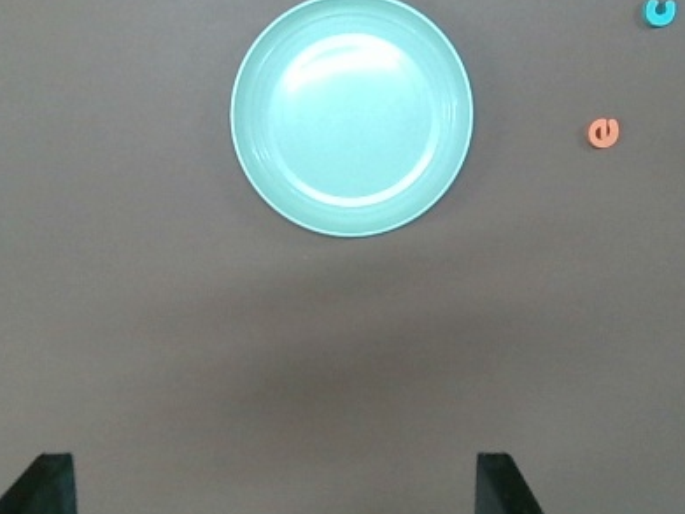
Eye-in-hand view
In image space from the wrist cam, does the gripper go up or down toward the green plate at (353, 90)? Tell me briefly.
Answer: Move up in the image.
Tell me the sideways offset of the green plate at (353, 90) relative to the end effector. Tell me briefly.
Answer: Something like 36 mm right.
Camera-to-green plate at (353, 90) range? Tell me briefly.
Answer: 567 mm, roughly.
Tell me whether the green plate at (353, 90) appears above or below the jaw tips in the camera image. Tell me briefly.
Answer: The green plate at (353, 90) appears above the jaw tips in the camera image.
